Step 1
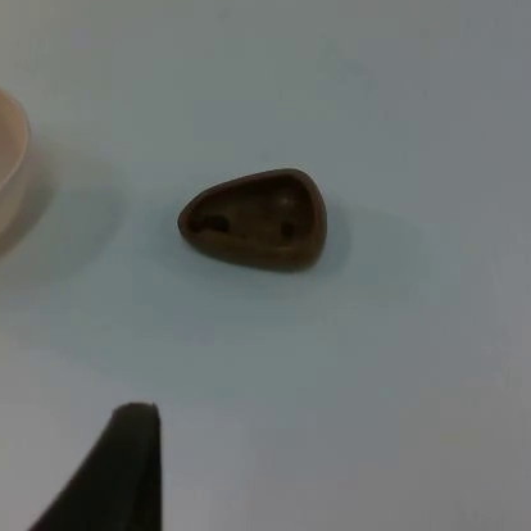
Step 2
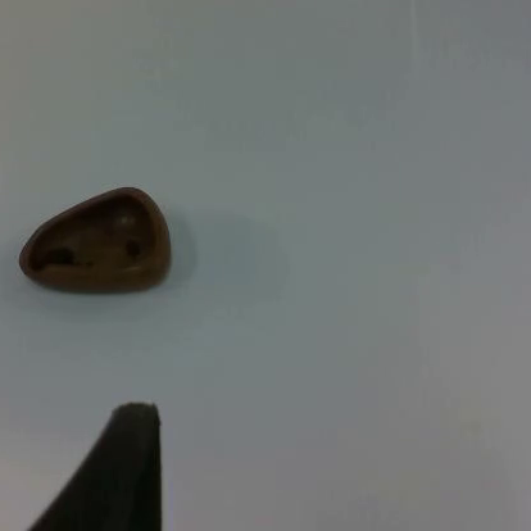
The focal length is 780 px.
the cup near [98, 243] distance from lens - 20.0in.
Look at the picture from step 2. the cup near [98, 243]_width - 3.5in.
